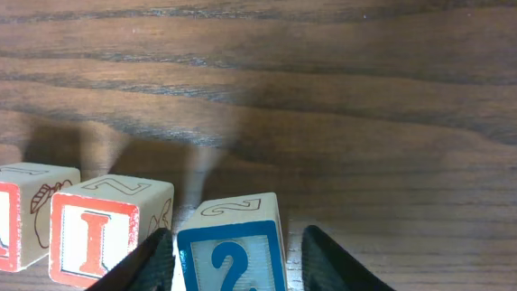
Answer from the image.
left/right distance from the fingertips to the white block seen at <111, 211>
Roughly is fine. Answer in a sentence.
It's 4 centimetres left.

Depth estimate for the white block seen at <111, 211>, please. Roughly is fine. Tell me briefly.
9 centimetres, roughly.

